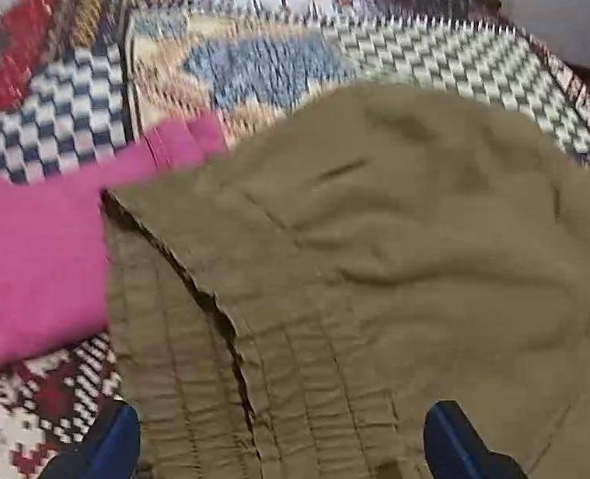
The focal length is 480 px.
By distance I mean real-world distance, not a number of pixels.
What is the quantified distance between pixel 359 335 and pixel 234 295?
48mm

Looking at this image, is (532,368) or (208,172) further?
(208,172)

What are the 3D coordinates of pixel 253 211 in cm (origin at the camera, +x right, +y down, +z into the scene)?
(-1.8, -1.2, 20.5)

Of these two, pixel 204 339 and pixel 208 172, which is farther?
pixel 208 172

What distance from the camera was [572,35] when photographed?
5.627 ft

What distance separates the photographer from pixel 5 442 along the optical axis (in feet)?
0.55

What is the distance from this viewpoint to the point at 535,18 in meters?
1.62

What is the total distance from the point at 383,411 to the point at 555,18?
2.07 metres

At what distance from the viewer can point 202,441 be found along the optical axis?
0.15m

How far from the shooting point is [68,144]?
0.33 meters

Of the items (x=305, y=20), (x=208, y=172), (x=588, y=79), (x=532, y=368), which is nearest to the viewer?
(x=532, y=368)

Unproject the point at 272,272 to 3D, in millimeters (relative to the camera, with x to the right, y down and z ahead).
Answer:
(-9, 12, 183)

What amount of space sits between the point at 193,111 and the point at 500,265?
0.23 meters

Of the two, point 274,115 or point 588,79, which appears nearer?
point 274,115

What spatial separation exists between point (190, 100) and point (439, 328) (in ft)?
0.81

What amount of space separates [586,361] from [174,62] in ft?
1.12

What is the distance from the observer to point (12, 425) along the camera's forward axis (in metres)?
0.17

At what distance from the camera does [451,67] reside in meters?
0.44

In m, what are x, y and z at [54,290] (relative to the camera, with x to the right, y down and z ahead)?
(-0.118, 0.023, 0.212)

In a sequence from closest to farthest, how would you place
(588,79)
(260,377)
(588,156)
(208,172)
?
(260,377) < (208,172) < (588,156) < (588,79)

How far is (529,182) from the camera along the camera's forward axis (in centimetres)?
27.7

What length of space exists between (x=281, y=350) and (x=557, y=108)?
420 millimetres

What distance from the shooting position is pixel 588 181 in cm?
26.9
